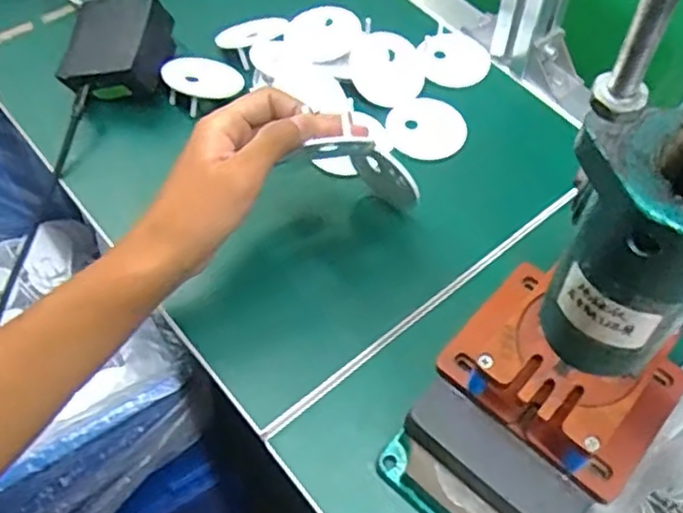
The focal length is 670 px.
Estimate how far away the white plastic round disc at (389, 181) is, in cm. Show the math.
Edge pixels: (366, 151), (410, 209)
True size ≈ 5.1 cm
Size in the image = sqrt((410 - 366)^2 + (209 - 151)^2) = 73 px
Distance = focal length * true size / size in the image = 670 * 5.1 / 73 = 46.8 cm
